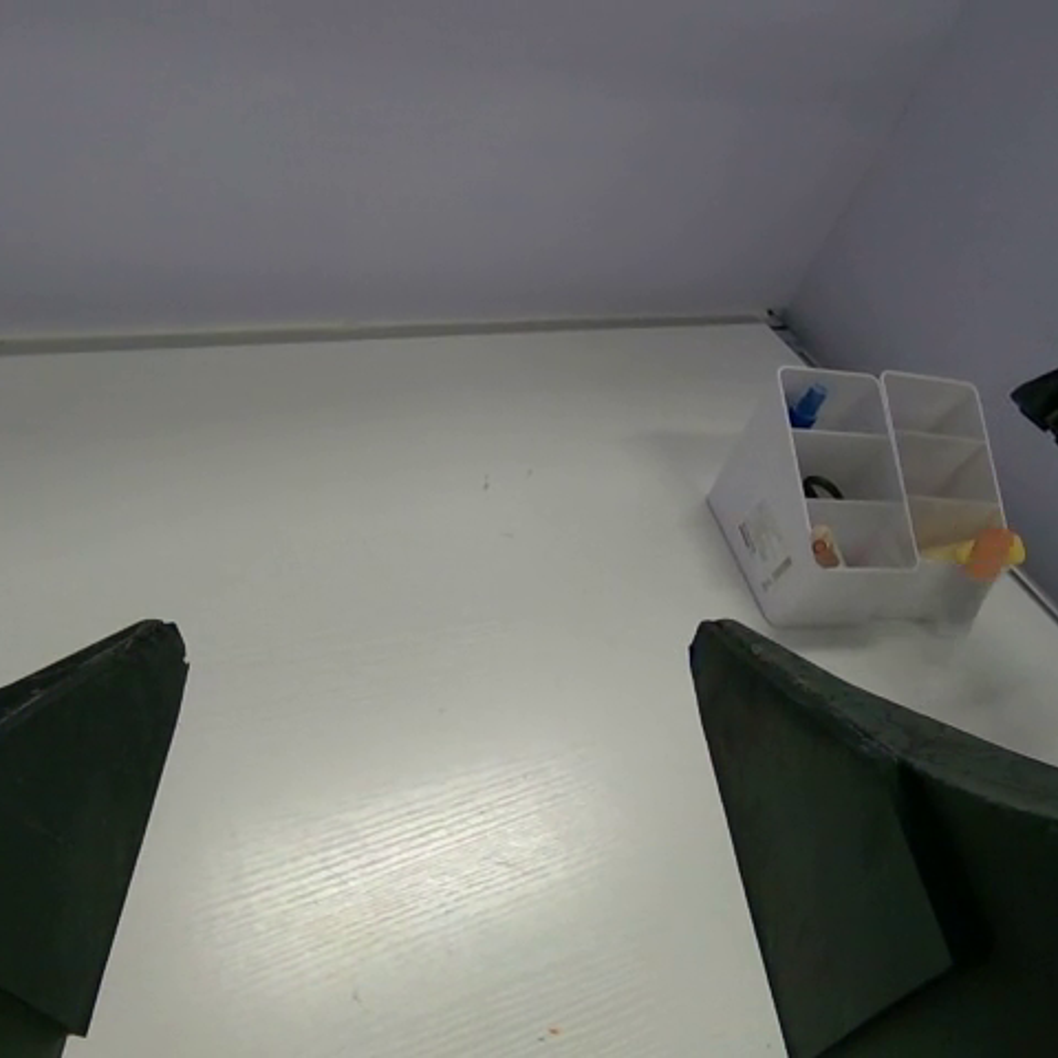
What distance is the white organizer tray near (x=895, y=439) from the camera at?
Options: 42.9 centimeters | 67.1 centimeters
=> 67.1 centimeters
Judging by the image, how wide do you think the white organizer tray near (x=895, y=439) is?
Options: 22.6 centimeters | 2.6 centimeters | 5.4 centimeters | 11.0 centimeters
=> 22.6 centimeters
